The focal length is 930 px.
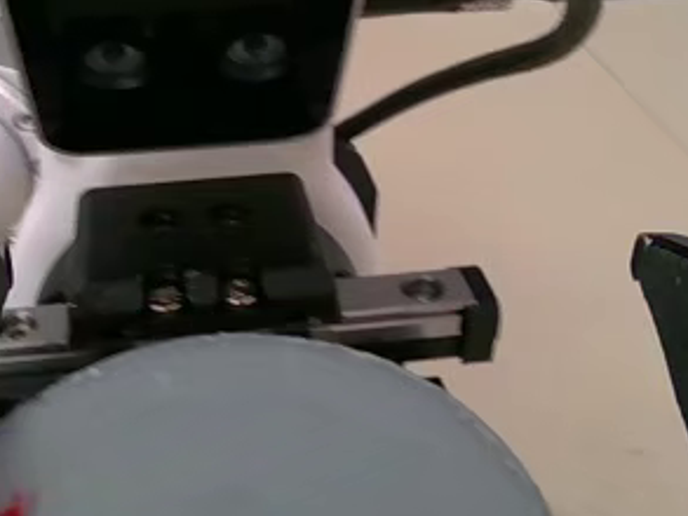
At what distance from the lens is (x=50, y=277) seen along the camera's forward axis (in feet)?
0.458

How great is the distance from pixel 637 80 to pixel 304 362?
516 millimetres

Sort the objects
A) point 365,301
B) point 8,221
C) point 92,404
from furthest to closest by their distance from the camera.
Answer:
point 8,221 → point 365,301 → point 92,404

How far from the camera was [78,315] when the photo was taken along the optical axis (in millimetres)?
120

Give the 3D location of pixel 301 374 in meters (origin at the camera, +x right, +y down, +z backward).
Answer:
(-0.004, 0.010, -0.083)

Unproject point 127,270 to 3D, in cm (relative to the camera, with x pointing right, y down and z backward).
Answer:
(-2.9, 0.2, -12.4)

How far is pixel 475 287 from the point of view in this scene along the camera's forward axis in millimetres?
133

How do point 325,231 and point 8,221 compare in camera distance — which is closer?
point 325,231

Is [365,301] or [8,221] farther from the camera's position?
[8,221]

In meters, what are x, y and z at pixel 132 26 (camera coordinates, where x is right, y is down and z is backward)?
(-0.025, -0.027, -0.105)

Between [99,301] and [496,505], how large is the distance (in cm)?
6.3

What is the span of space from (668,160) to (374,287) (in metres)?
0.392

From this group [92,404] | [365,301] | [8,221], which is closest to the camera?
[92,404]

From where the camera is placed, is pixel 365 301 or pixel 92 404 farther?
pixel 365 301

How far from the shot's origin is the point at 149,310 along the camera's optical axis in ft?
0.388

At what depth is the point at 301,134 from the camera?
13.4cm

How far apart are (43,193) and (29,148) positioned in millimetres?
74

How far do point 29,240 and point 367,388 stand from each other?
0.085 m

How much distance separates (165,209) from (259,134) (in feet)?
0.057

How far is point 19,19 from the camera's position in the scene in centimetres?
10.0

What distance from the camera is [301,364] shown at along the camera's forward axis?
0.084 m

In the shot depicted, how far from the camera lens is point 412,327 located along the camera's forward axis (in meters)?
0.130

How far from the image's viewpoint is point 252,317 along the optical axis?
12.0 cm
